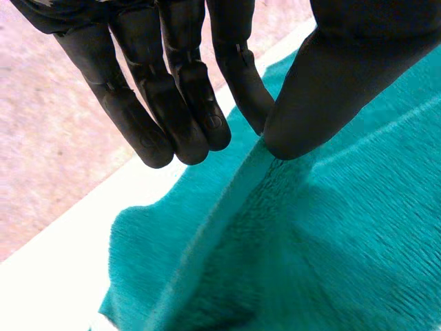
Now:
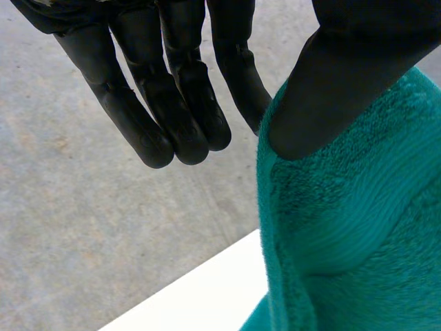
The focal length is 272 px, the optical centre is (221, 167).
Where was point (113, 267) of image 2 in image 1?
[24, 172]
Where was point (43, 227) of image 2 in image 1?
out of view
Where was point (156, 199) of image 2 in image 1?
[58, 82]
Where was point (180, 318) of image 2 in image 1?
[115, 207]
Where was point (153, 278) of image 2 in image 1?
[81, 179]
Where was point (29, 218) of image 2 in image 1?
out of view
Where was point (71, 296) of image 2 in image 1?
out of view
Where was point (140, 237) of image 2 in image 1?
[51, 132]
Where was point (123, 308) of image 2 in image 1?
[54, 216]
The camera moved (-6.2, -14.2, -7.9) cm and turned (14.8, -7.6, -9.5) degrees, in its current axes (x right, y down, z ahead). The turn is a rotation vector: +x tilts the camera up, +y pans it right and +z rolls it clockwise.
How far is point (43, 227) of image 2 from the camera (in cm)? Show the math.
Match in image 1: out of view, so can't triangulate
Depth by eye: about 56.9 cm
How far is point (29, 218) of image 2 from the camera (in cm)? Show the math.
Match in image 1: out of view, so can't triangulate
Depth by eye: about 55.9 cm
